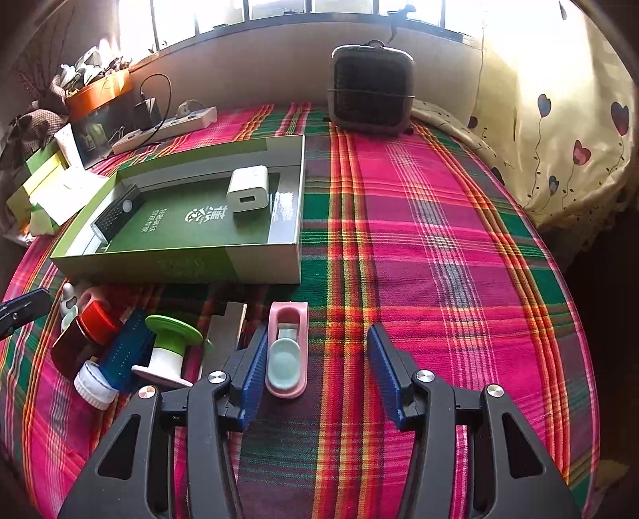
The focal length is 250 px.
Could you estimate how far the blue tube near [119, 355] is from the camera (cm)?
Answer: Depth: 10.3 cm.
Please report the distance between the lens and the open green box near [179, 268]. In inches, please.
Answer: 5.3 in or so.
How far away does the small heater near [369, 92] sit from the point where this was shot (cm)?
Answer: 25.4 cm from the camera.
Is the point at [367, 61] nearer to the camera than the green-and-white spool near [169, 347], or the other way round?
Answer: The green-and-white spool near [169, 347] is closer to the camera.
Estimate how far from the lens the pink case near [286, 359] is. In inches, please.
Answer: That's 4.2 in.
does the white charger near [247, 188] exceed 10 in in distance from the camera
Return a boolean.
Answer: False
